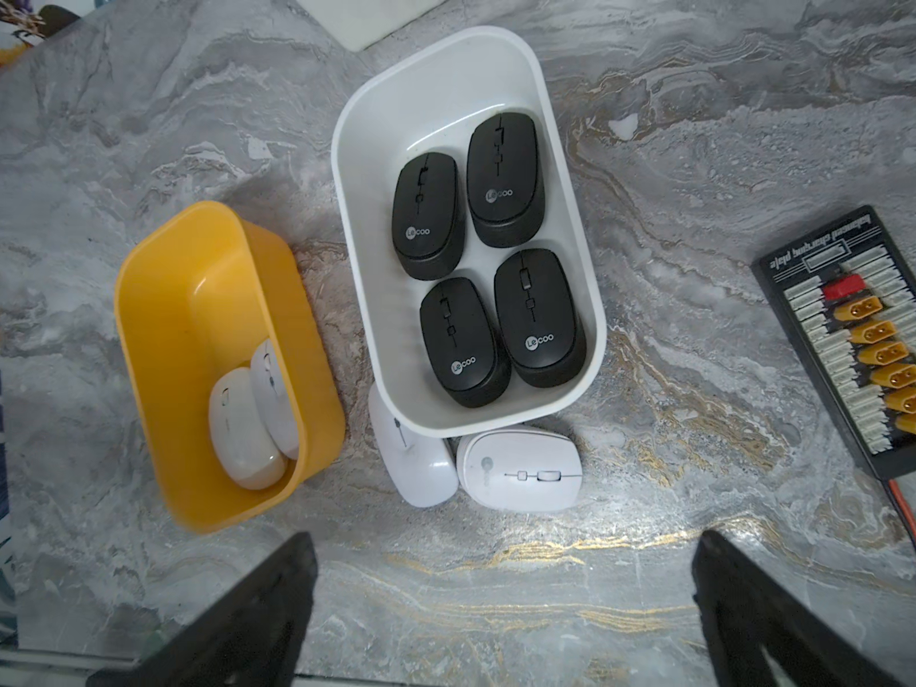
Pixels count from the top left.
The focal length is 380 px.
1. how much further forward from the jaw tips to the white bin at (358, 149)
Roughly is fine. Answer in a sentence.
Along where the gripper points, the separation between its tips and the white bin at (358, 149) is 26 cm.
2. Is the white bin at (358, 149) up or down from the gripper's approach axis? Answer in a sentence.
To aim directly at the white bin at (358, 149), the end effector must shift, in its own frame, up.
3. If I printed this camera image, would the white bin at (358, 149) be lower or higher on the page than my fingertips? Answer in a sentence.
In the camera image, the white bin at (358, 149) appears higher than the fingertips.
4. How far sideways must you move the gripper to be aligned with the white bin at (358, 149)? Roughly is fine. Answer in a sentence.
The lateral shift required before the jaws line up with the white bin at (358, 149) is 12 cm to the left.
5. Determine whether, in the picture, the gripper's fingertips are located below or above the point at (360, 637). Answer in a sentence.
In the picture, the gripper's fingertips are above the point at (360, 637).
